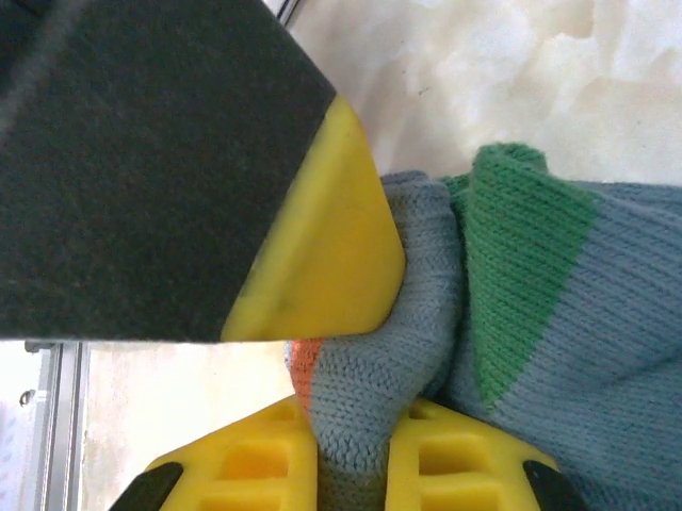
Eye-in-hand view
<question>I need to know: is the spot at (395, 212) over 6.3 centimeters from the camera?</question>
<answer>Yes.</answer>
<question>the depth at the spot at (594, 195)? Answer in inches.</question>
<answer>2.5 inches.</answer>
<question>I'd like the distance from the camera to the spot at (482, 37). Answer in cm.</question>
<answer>11.4 centimeters.</answer>
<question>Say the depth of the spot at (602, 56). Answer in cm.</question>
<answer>9.2 centimeters.</answer>
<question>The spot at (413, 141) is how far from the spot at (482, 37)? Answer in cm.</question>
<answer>3.3 centimeters.</answer>
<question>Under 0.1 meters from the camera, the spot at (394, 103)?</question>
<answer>No.</answer>
